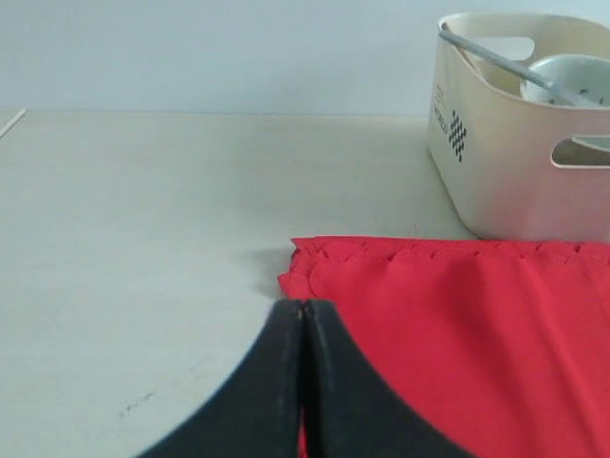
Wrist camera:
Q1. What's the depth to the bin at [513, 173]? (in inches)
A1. Close to 16.1 inches.

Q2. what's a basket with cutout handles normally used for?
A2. It's normally used for storing and carrying household items.

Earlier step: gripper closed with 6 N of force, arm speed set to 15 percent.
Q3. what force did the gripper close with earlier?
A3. It closed with 6 N of force.

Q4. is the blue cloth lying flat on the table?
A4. The cloth is red, not blue.

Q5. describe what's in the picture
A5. A red cloth lies on a pale tabletop next to a cream basket holding some items, with a dark gripper at the bottom edge.

